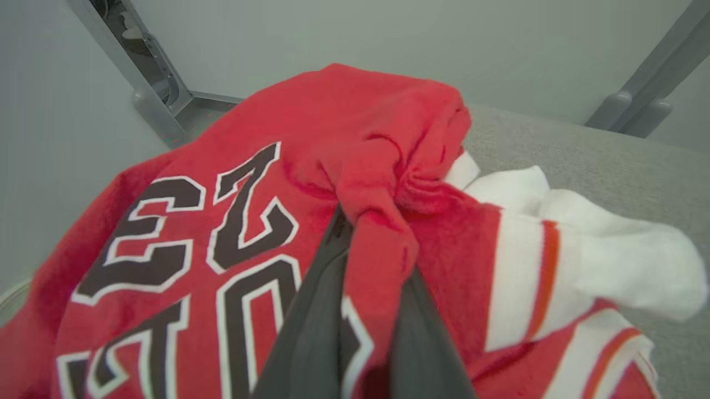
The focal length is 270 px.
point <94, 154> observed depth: 0.419 m
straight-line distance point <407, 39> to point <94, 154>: 0.556 m
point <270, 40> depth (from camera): 0.551 m
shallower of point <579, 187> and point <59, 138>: point <579, 187>
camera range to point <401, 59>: 0.504 m
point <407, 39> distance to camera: 0.471 m
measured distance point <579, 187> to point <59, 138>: 0.615 m
